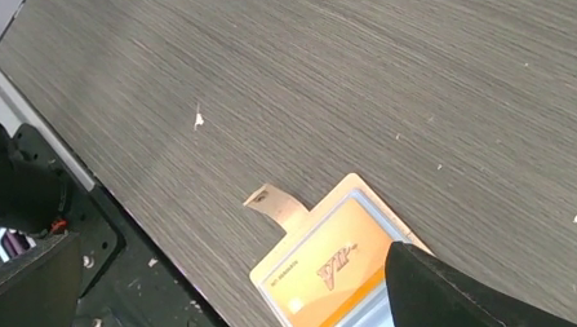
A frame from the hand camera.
- How far does the spot at (294, 288) lie from the point of view of this shot in centimetres? Reply in plain English.
- Its depth is about 36.6 cm.
- distance from the spot at (12, 206) to the spot at (145, 47) in centimetres? Reply in plain English.
- They're about 18.4 cm apart.
- does the spot at (145, 47) exceed 23 cm in distance from the camera
- Yes
